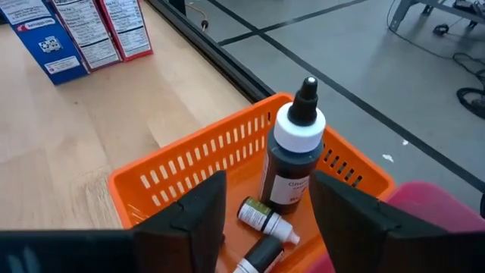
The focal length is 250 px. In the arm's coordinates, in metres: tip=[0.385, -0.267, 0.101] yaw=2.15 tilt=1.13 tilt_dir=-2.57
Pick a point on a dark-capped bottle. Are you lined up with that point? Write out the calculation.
Dark-capped bottle: pixel (292, 164)
Spot straight below the gripper: (257, 246)
Gap right in the picture: about 0.017 m
Gap up in the picture: about 0.025 m
Picture right, in the arm's axes = (cos(yaw), sin(yaw)) = (cos(2.15), sin(2.15)) = (-0.547, 0.837)
Picture up, in the arm's axes = (-sin(yaw), cos(yaw)) = (-0.837, -0.547)
Move = gap right * picture right + gap up * picture up = 0.017 * (-0.547, 0.837) + 0.025 * (-0.837, -0.547) = (-0.030, 0.001) m
Goal = tip + move = (0.385, -0.267) + (-0.030, 0.001) = (0.355, -0.266) m
Length of the move = sqrt((-0.030)^2 + 0.001^2) = 0.030 m
Lined up (within 0.02 m)? 0.030 >= 0.02, so no
